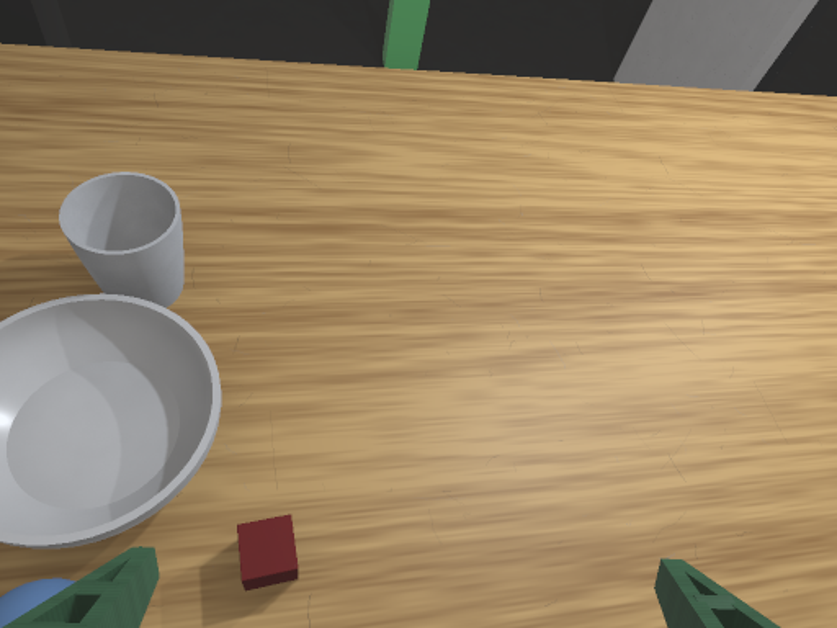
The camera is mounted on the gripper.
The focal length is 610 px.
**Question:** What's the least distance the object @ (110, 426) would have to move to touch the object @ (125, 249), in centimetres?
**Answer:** around 1 centimeter

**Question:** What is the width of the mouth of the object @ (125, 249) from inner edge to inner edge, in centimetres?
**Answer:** around 7 centimeters

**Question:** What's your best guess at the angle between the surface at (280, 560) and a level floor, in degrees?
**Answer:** around 0°

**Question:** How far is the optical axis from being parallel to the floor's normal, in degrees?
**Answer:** around 35°

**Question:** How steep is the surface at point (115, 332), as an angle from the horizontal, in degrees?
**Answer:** around 47°

